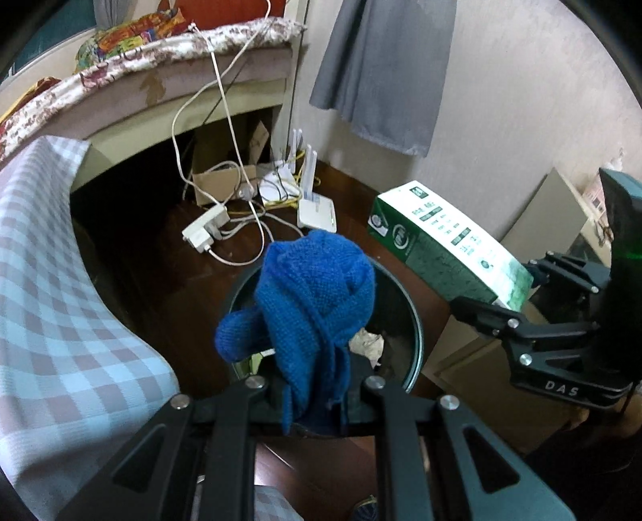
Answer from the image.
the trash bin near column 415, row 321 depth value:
28 cm
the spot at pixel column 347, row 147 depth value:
70 cm
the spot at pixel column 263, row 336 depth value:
10 cm
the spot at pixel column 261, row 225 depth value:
66 cm
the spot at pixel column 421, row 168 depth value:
58 cm
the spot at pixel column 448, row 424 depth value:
5 cm
